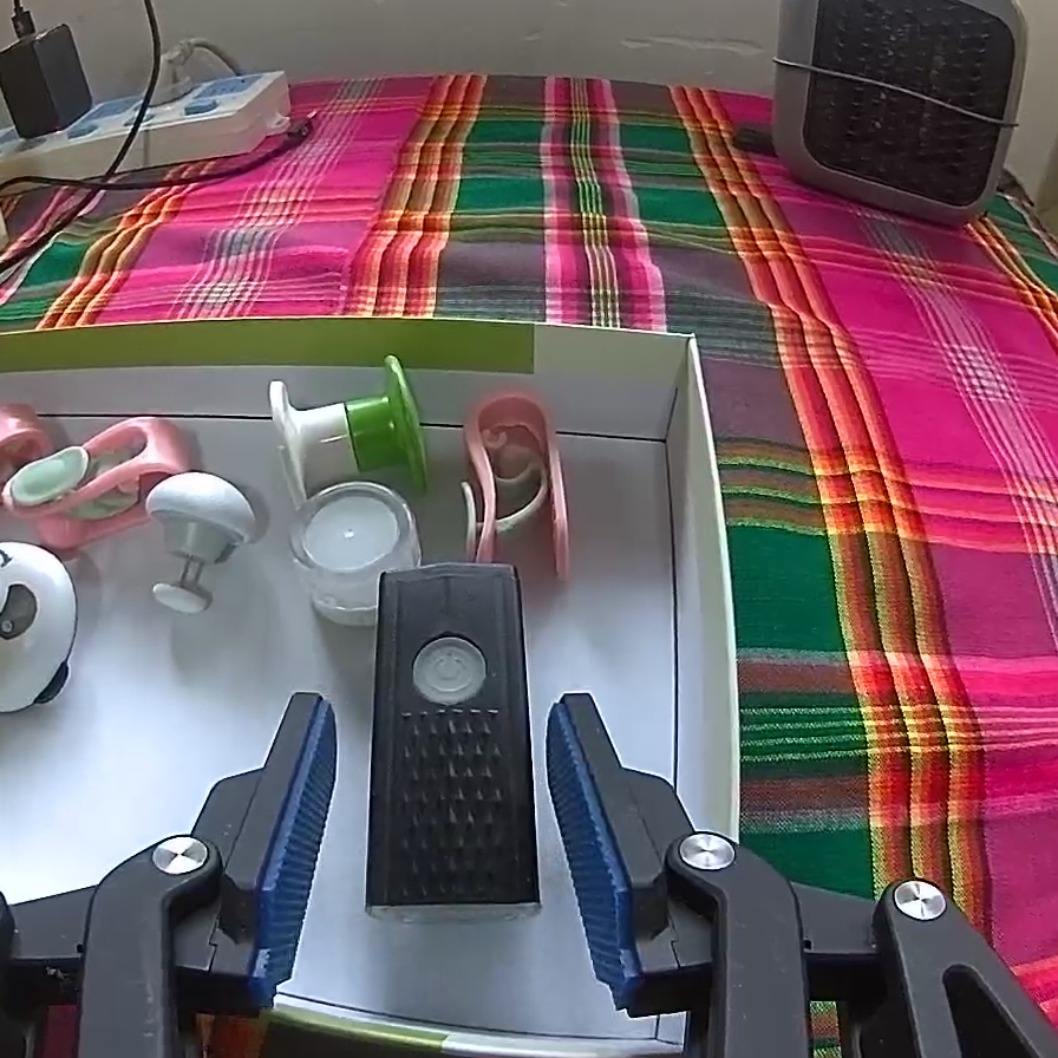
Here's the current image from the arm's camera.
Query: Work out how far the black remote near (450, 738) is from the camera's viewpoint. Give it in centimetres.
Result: 12
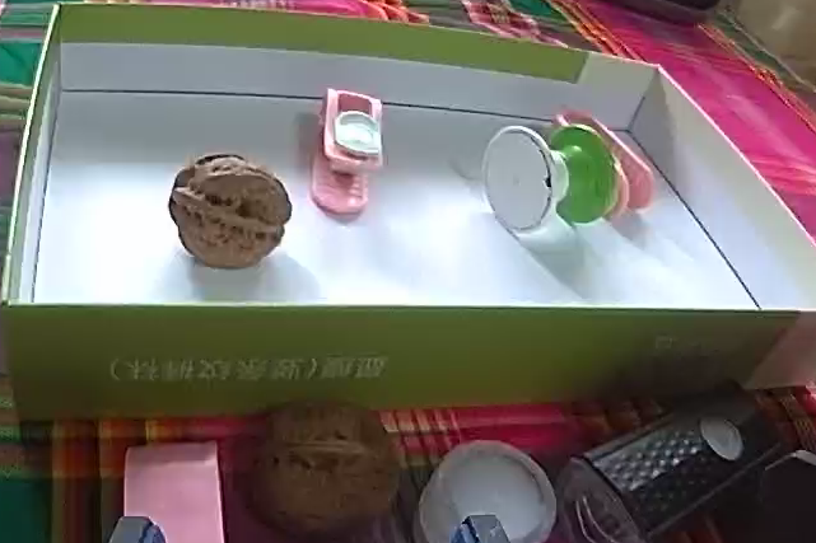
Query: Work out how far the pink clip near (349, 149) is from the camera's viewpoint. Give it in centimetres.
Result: 22
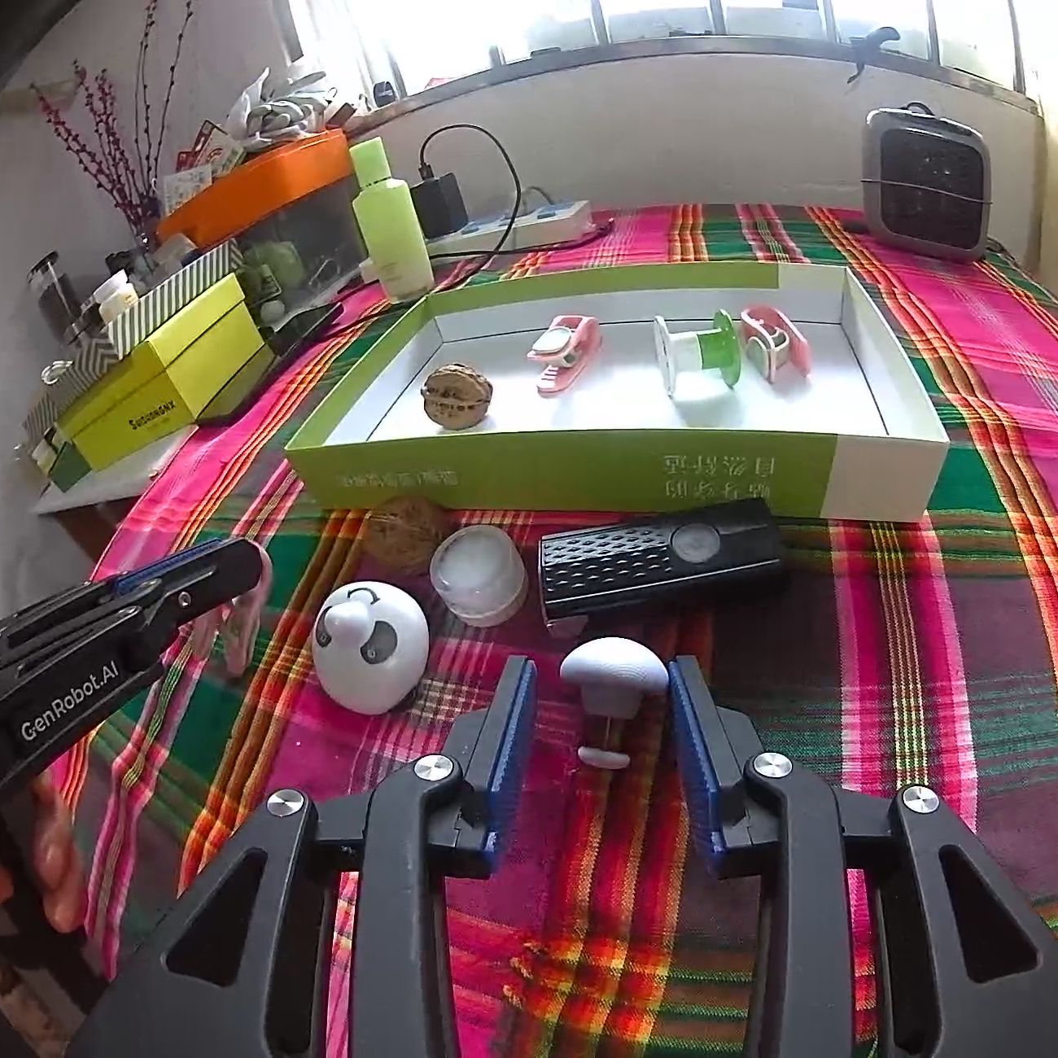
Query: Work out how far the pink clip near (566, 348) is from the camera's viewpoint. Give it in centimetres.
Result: 22
